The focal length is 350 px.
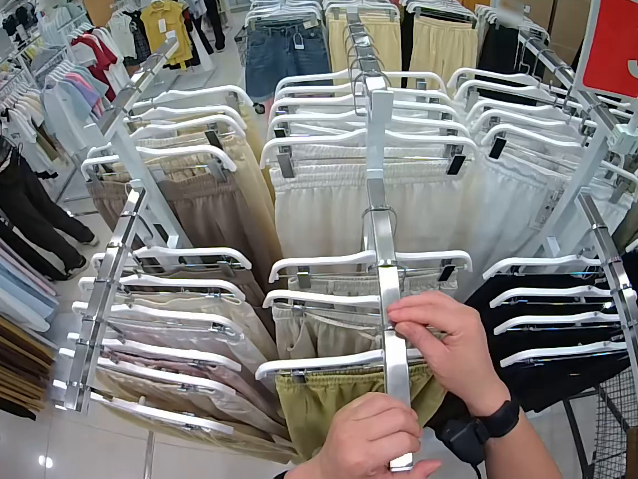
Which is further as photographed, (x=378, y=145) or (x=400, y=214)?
(x=400, y=214)

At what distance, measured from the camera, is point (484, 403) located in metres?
0.311

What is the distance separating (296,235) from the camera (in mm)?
708

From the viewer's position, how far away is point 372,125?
1.423 feet

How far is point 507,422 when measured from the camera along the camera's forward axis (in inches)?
12.06

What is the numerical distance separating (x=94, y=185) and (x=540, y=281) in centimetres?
93.9

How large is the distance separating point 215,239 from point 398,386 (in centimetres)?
50.7

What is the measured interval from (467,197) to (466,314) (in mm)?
394

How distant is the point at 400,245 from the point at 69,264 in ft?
7.361

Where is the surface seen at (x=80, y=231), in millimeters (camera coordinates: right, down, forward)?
(-1637, -85, 1960)

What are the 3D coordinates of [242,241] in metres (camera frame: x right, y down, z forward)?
(-0.159, 0.004, 0.711)

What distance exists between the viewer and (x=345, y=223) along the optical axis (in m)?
0.662

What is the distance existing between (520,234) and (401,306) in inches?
19.23

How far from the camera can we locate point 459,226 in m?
0.729

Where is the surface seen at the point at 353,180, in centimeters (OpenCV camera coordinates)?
(5.9, -10.1, 57.9)

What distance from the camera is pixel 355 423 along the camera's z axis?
278 millimetres

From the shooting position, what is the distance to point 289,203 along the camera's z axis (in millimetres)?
625

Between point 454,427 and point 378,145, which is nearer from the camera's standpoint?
point 454,427

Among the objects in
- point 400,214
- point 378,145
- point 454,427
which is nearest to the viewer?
point 454,427

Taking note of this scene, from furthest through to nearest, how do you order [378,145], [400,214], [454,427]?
[400,214] → [378,145] → [454,427]

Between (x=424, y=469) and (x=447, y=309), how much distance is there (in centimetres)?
16.6

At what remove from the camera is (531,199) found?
59.4 cm
